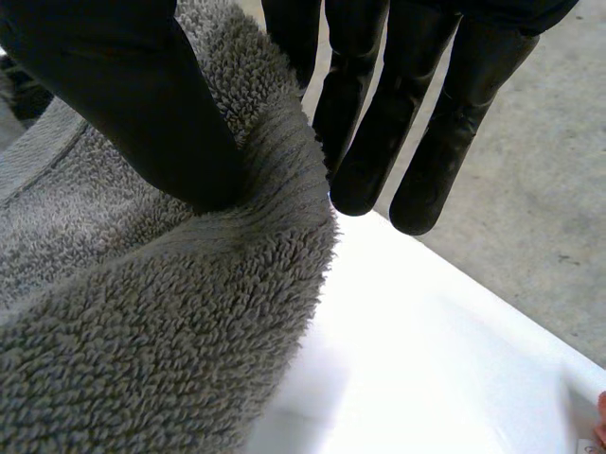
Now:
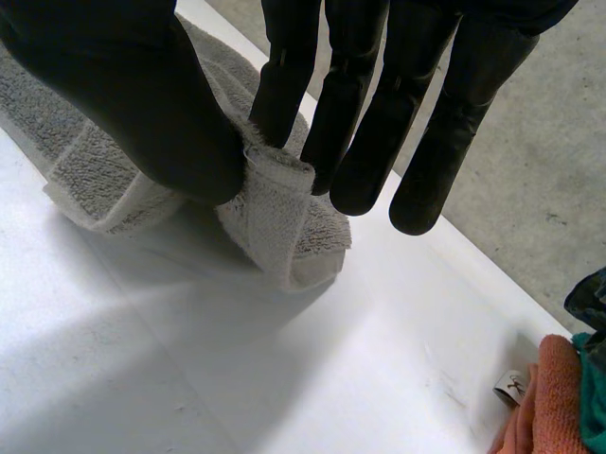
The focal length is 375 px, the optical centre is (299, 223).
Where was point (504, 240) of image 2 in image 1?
[521, 286]
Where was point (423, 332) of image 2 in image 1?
[493, 417]
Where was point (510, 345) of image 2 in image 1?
[566, 405]
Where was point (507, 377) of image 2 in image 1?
[582, 450]
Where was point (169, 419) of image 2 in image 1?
out of view
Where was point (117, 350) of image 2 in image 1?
out of view
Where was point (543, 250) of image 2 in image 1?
[561, 291]
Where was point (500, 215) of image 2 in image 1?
[513, 261]
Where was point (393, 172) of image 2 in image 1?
hidden
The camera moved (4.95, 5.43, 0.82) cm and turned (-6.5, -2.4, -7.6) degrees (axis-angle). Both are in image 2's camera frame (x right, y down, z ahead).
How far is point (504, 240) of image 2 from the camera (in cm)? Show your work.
Same point in image 1: (521, 286)
Lens distortion: small
Corrected for the turn = (521, 286) rotated by (6.5, 2.4, 7.6) degrees = (531, 274)
Parallax in y = 274 - 240 = 34 px
Pixels from centre = 274 - 223 = 51 px
Depth = (focal length * move down - pixels from centre * move ahead) / parallax = (375 * 5.43 - 51 * 0.82) / 34 = (2036.25 - 41.82) / 34 = 1994.43 / 34 = 58.7 cm
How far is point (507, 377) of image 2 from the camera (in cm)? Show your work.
Same point in image 1: (582, 450)
Lens distortion: small
Corrected for the turn = (582, 450) rotated by (6.5, 2.4, 7.6) degrees = (559, 435)
Parallax in y = 435 - 377 = 58 px
Pixels from centre = 435 - 223 = 212 px
Depth = (focal length * move down - pixels from centre * move ahead) / parallax = (375 * 5.43 - 212 * 0.82) / 58 = (2036.25 - 173.84) / 58 = 1862.41 / 58 = 32.1 cm
